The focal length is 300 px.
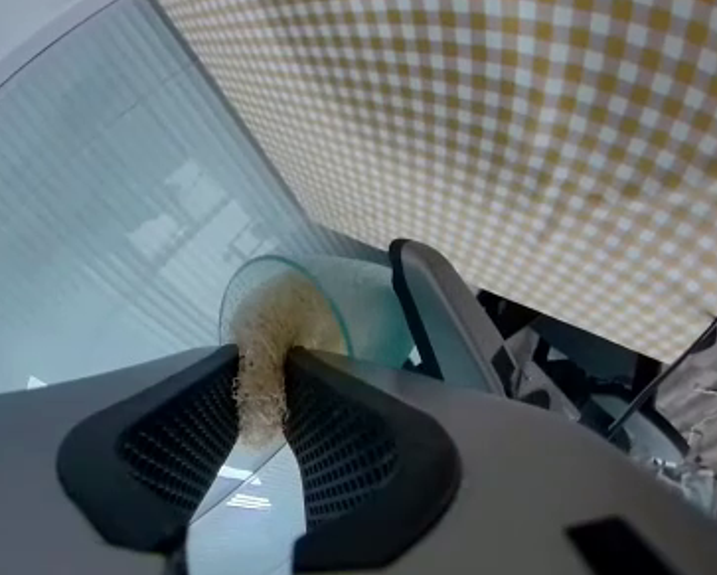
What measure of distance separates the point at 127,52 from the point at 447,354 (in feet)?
1.720

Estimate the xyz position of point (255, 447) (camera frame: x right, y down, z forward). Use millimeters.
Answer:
(-35, 63, 110)

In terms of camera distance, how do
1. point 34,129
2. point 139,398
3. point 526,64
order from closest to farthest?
point 139,398
point 526,64
point 34,129

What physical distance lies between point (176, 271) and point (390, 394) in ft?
1.693

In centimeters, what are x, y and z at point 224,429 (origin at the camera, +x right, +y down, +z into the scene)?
(-4.4, 5.4, 10.1)

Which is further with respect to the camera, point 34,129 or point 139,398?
point 34,129

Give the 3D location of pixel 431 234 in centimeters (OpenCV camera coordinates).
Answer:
(9.1, -6.2, 37.6)

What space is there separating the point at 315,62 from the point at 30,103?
1.335ft

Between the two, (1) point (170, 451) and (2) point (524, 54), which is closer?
(1) point (170, 451)

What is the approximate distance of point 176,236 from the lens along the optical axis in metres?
0.447

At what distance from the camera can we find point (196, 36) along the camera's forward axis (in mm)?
269

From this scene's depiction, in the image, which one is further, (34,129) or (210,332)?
(210,332)

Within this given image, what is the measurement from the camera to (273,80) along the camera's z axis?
0.923 feet

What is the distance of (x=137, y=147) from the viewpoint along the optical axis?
0.335 m

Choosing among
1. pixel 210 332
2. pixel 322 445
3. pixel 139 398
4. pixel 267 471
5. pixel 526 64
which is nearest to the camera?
pixel 139 398

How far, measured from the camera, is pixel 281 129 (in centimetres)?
37.0

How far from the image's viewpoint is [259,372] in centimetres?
10.4

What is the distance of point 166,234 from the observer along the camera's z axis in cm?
43.3

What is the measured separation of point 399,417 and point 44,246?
1.720 ft

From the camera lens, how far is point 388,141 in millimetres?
277

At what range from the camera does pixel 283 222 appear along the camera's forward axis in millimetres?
600

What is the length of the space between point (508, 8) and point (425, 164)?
0.529ft

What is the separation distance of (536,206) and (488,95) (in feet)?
0.341
